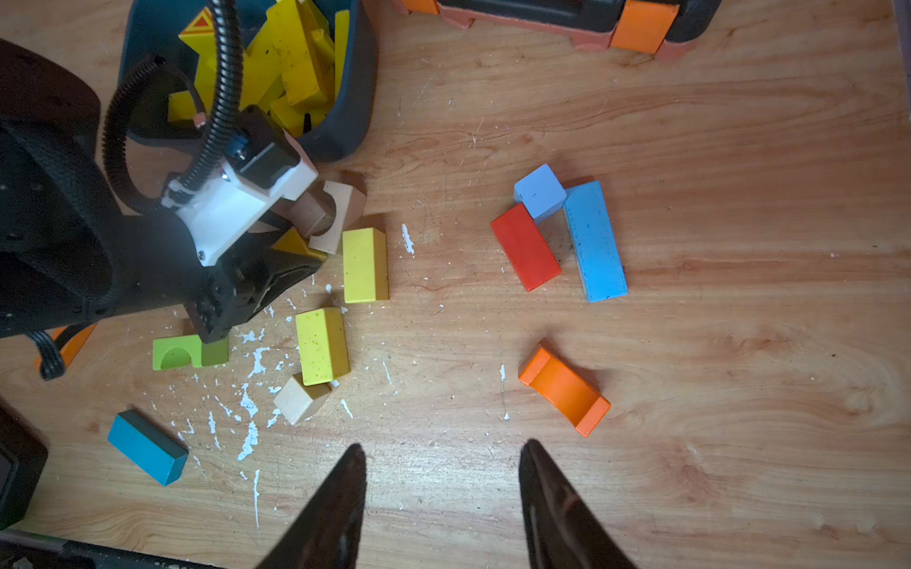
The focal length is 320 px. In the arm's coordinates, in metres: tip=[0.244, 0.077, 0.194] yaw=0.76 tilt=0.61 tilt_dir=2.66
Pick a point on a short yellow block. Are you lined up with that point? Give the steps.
Short yellow block: pixel (362, 242)
Spot straight below the gripper: (495, 366)
Error right in the picture ≈ -0.111 m
Error up in the picture ≈ 0.098 m
Picture right, in the arm's axes = (cos(yaw), sin(yaw)) = (cos(0.76), sin(0.76)) = (0.725, 0.689)
Picture up, in the arm's axes = (-sin(yaw), cos(yaw)) = (-0.689, 0.725)
Move = error right · picture right + error up · picture up = -0.111 · (0.725, 0.689) + 0.098 · (-0.689, 0.725) = (-0.148, -0.005) m
Goal = tip + move = (0.244, 0.077) + (-0.148, -0.005) = (0.096, 0.072) m
Length of the move = √((-0.148)² + (-0.005)²) = 0.148 m
Lined up (within 0.02 m)? 0.148 ≥ 0.02, so no
